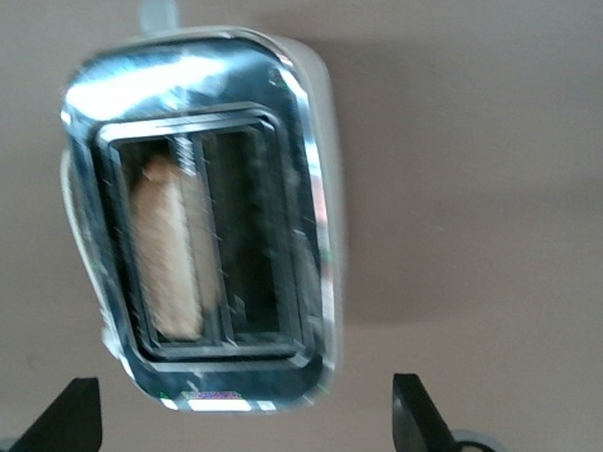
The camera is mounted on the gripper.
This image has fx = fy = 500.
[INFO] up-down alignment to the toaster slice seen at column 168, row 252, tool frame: up by 2.1 cm
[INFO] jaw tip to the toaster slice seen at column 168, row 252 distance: 13.9 cm
